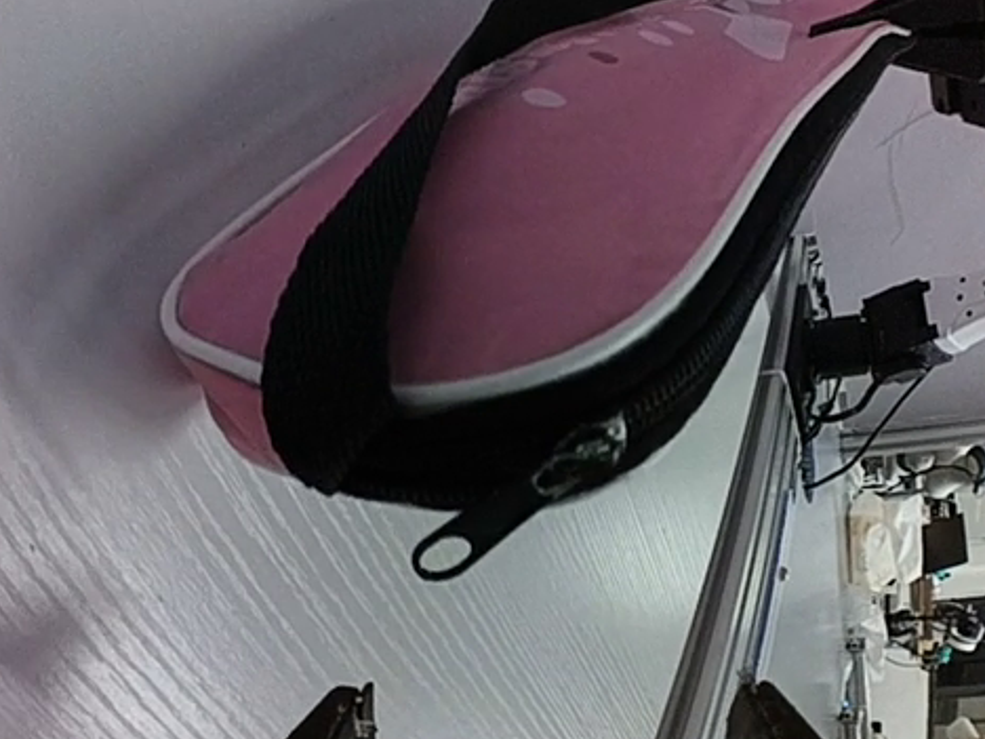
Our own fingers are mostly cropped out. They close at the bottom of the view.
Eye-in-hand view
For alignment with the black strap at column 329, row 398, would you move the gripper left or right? Left
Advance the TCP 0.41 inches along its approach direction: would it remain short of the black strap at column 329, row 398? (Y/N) Y
